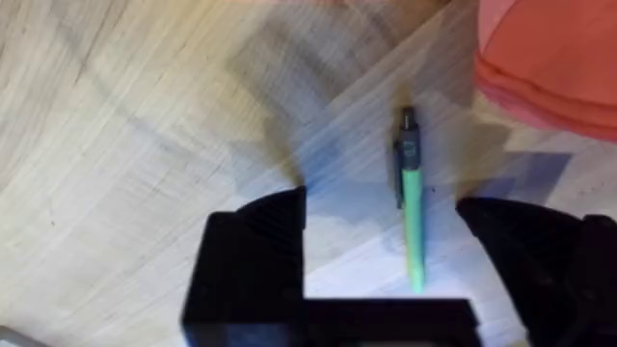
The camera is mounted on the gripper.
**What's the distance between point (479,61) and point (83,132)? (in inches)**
7.7 in

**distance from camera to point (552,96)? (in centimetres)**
10.7 cm

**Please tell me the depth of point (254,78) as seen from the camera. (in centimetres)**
16.6 cm

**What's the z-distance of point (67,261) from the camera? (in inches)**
10.1 in

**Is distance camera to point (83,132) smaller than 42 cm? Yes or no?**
Yes

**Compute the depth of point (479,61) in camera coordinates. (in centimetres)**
13.4 cm

